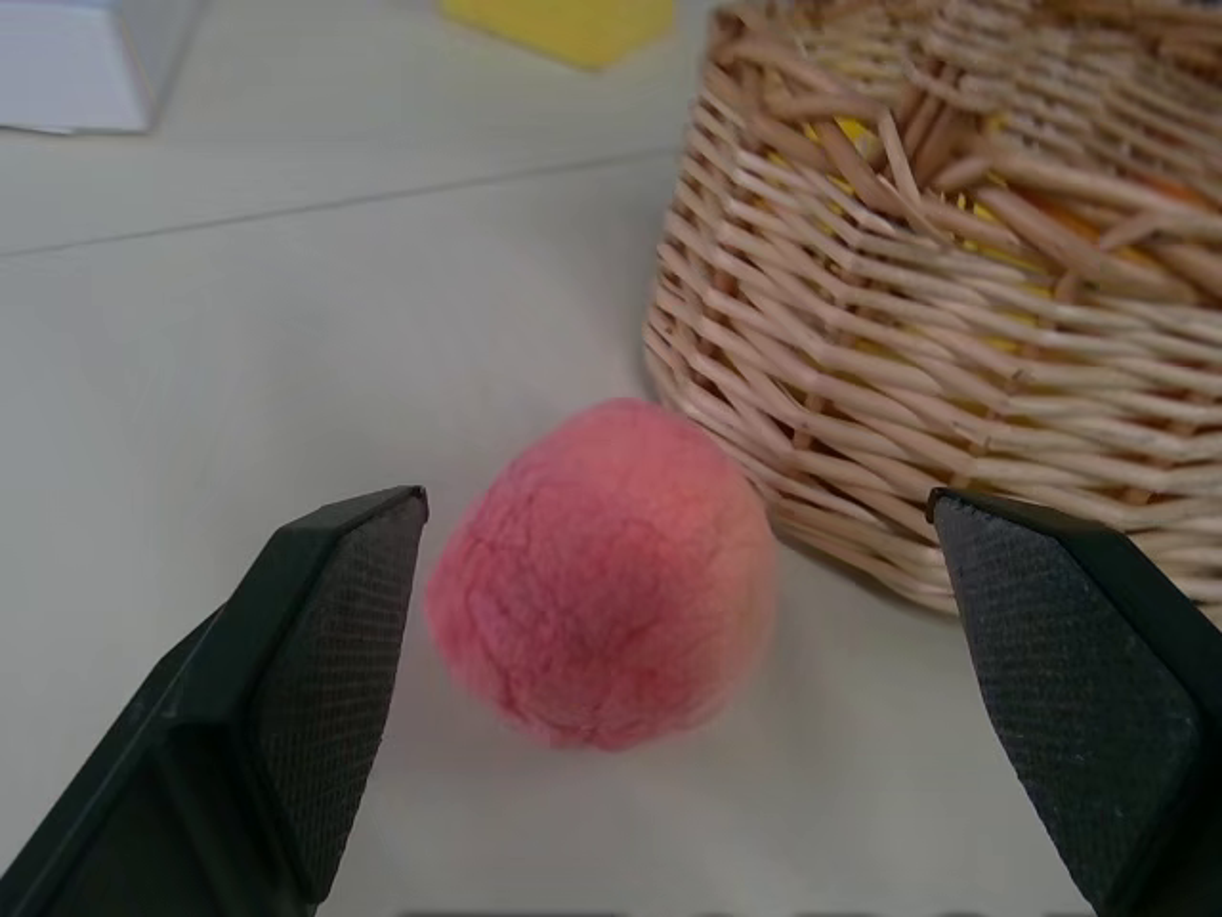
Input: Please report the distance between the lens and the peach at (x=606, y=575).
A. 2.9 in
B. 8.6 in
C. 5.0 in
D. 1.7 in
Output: C
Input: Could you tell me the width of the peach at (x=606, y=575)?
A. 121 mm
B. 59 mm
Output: B
